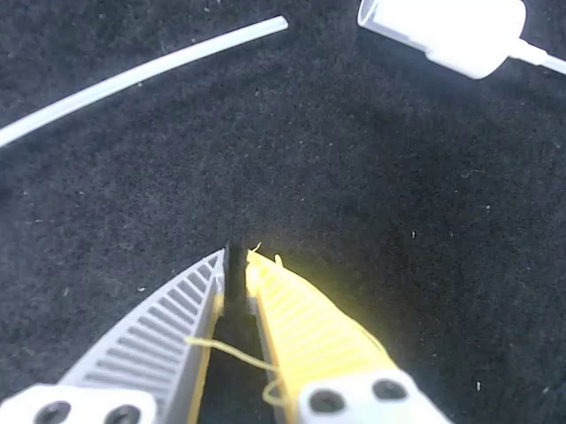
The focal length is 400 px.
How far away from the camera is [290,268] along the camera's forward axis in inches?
5.11

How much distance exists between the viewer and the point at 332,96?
13.0 cm

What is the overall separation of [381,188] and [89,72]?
9.7 cm

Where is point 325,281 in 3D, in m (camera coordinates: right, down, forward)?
(0.017, 0.025, 0.132)

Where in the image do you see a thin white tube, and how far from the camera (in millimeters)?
(142, 74), 120 millimeters

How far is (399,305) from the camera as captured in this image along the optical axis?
0.447 feet

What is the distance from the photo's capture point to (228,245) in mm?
127

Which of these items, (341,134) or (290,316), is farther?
(341,134)

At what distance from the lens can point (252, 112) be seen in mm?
126

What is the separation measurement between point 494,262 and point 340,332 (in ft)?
0.26

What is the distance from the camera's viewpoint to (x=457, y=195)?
13.8cm

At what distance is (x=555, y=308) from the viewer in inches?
5.73

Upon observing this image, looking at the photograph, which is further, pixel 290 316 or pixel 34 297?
pixel 34 297

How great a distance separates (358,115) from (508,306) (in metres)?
0.09

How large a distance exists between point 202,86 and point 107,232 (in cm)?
5.3

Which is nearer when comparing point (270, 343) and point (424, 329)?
point (270, 343)

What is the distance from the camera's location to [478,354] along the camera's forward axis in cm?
14.2

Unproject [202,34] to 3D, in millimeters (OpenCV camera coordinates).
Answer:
(-21, -52, 123)
